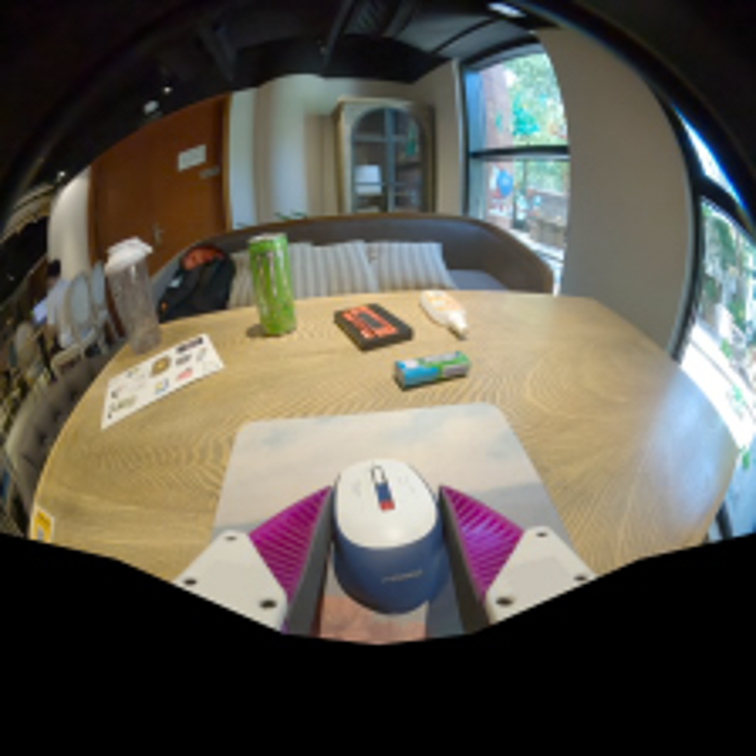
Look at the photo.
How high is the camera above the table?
0.195 m.
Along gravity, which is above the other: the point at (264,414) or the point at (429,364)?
The point at (429,364).
